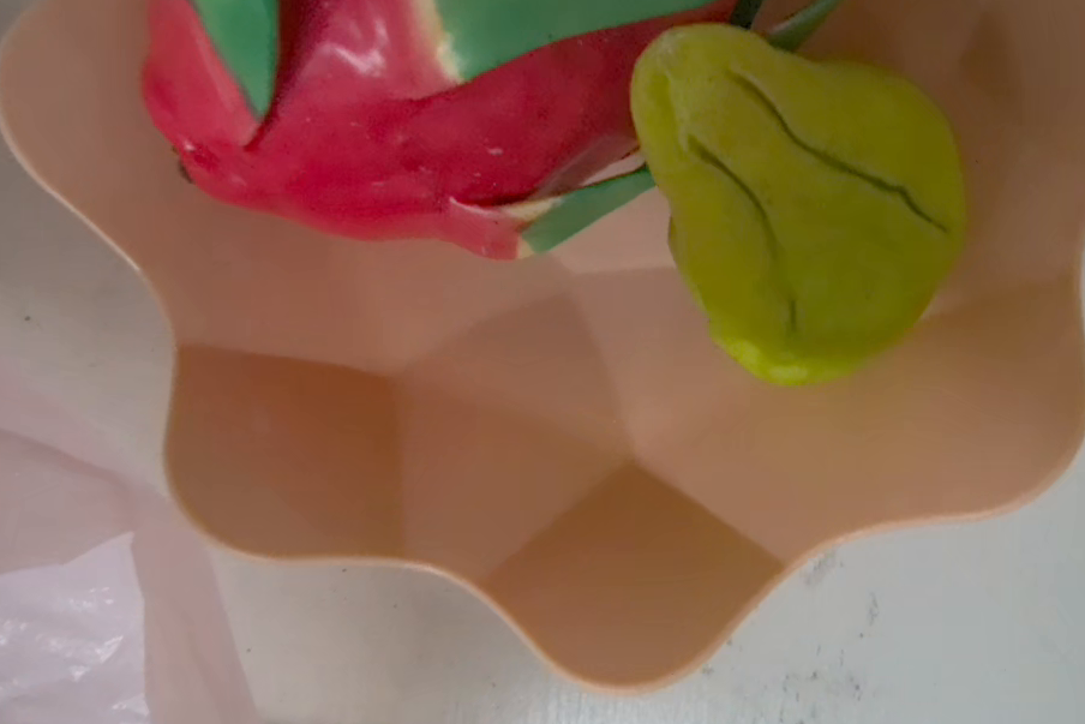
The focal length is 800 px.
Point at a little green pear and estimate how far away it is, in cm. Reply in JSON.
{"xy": [803, 202], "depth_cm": 15.4}
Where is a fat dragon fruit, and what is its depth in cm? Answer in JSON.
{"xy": [405, 76], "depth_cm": 13.8}
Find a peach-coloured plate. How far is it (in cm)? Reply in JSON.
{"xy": [606, 539], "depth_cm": 19.4}
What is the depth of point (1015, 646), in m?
0.231
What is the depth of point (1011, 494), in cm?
16.3
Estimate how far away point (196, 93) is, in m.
0.148
